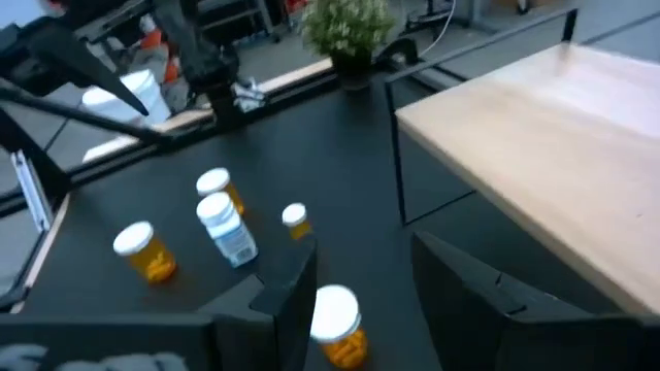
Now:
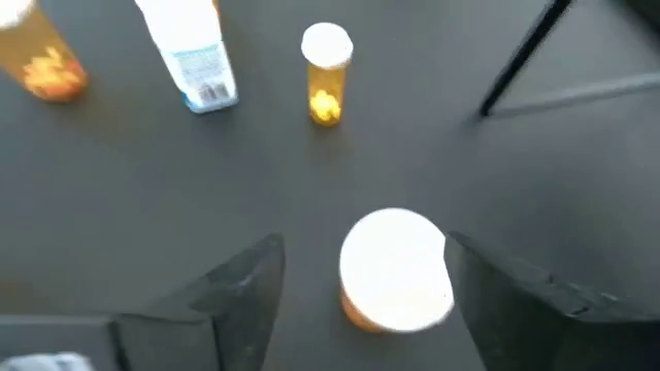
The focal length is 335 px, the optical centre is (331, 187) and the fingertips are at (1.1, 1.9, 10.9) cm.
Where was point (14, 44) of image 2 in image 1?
[143, 257]
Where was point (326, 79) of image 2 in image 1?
[298, 230]
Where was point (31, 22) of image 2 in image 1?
[150, 243]
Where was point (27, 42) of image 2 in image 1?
[148, 254]
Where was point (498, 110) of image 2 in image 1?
[409, 220]
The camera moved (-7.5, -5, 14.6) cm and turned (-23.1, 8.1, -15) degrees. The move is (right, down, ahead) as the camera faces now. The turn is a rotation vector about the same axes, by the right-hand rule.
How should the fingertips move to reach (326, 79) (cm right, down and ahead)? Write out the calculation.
Same point in image 1: (298, 230)
Lens distortion: small
Without the rotation = (298, 230) rotated by (23.1, -8.1, 15) degrees = (255, 75)
Shift in x = 255 - 326 = -71 px
Pixels from centre = 255 - 331 = -76 px
Depth = (focal length * move right - pixels from centre * move ahead) / shift = (335 * (-7.5) - (-76) * 14.6) / (-71) = (-2512.5 - (-1109.6)) / (-71) = -1402.9 / (-71) = 19.8 cm
Right of the camera = (x - centre x) * depth / focal length = (326 - 331) * 19.8 / 335 = -0.3 cm
Down from the camera = (y - centre y) * depth / focal length = (79 - 187) * 19.8 / 335 = -6.4 cm
From the fingertips = (right, down, depth) - fingertips = (-0.3, -6.4, 19.8) - (1.1, 1.9, 10.9) = (-1.4, -8.3, 8.9) cm
Would closing now pinch that exact spot? no
